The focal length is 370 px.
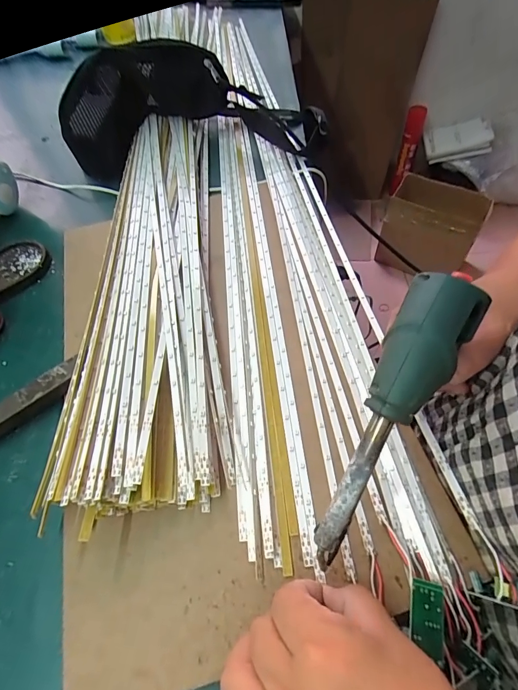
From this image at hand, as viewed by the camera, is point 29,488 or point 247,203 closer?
point 29,488

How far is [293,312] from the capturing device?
35.2cm

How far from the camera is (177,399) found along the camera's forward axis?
0.913 ft

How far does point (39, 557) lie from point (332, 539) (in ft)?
0.656

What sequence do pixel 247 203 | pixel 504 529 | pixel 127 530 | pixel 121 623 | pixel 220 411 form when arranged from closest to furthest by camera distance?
pixel 504 529 → pixel 121 623 → pixel 127 530 → pixel 220 411 → pixel 247 203

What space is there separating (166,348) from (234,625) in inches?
7.65

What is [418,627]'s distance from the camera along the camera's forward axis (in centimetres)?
20.8

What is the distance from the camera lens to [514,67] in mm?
909

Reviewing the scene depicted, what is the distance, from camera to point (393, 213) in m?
1.015

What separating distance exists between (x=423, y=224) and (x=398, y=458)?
3.030 ft

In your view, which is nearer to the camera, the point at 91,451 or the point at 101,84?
the point at 91,451

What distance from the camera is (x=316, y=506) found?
25.9 cm

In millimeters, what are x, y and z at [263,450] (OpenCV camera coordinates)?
(4, 79, 280)

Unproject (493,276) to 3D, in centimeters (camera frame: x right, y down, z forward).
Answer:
(17.7, -5.2, 28.1)

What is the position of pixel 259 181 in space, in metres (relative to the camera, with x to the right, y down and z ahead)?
(0.000, -0.195, 0.446)

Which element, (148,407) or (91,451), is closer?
(91,451)

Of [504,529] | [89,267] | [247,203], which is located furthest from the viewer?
[247,203]

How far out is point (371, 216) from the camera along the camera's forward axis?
125.8cm

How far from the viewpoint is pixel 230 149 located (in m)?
0.491

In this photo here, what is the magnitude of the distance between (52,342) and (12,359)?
3.7 cm

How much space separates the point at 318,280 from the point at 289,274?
0.095 ft

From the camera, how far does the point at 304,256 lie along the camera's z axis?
384mm

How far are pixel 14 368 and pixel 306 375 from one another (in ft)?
0.867
